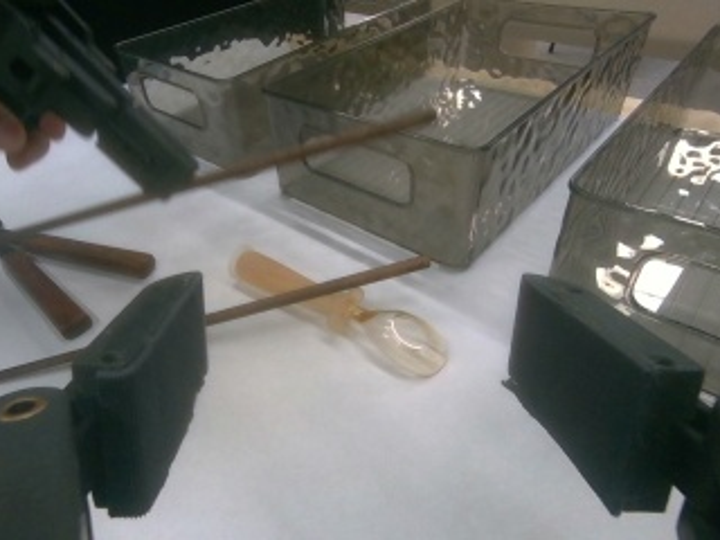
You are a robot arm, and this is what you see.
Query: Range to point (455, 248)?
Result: 27.3 centimeters.
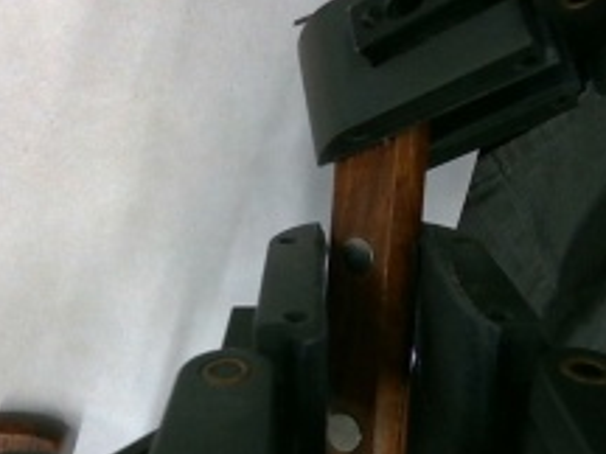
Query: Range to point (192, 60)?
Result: 13.3 centimeters.
